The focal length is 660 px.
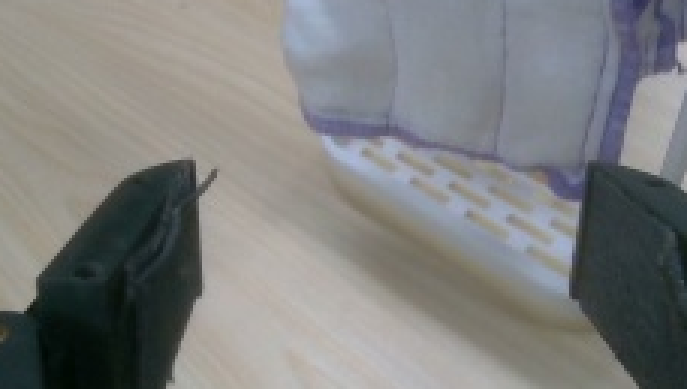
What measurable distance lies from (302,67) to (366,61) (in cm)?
2.5

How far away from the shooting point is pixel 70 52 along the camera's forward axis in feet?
1.439

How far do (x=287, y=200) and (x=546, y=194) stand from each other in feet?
0.404

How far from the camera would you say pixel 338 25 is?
0.732 ft

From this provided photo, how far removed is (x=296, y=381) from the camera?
0.267 m

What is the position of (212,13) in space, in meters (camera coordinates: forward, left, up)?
(0.444, 0.090, 0.125)

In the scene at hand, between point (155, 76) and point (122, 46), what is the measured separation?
0.048 meters

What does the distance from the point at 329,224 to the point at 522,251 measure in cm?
9.3

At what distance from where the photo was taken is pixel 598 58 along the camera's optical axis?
182 millimetres

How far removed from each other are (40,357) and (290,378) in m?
0.213

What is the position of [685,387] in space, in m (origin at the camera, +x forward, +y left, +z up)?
(0.076, -0.039, -0.022)

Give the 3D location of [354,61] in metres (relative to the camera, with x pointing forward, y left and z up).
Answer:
(0.230, -0.004, 0.047)

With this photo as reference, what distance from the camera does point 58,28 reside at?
461 mm

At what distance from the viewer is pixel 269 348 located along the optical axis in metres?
0.278

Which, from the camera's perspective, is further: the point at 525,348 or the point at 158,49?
the point at 158,49

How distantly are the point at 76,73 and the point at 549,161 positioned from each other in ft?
1.073

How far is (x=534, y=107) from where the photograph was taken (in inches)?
8.08

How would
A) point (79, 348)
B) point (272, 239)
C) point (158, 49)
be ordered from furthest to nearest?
point (158, 49), point (272, 239), point (79, 348)

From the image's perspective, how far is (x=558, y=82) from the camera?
0.638ft

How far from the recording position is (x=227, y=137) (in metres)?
0.364

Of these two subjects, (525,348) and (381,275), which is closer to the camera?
(525,348)

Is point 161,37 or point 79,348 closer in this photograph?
point 79,348

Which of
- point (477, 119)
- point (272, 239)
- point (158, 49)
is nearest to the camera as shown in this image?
point (477, 119)
